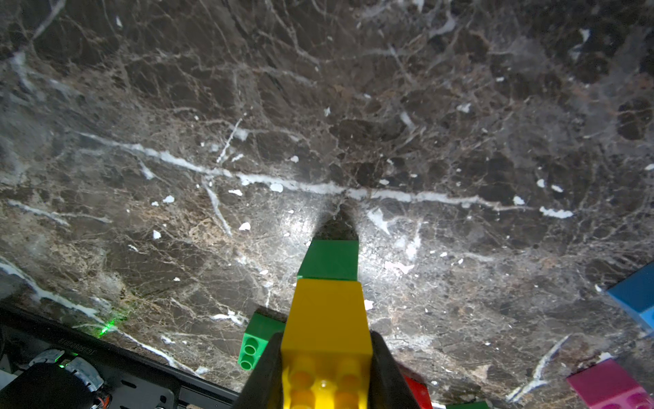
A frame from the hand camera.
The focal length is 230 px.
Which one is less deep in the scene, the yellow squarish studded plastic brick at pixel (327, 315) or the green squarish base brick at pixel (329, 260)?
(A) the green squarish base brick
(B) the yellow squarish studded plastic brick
B
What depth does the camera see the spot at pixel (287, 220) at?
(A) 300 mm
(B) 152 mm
B
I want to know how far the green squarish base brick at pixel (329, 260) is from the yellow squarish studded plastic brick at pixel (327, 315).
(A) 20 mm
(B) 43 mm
B
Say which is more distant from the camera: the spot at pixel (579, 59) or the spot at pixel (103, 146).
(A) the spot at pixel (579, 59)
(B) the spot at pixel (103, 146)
B
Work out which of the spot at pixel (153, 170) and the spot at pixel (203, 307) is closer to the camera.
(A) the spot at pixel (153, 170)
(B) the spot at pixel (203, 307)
A
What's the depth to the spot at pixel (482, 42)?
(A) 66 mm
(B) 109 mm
B
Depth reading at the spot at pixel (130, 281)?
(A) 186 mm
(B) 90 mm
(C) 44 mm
A
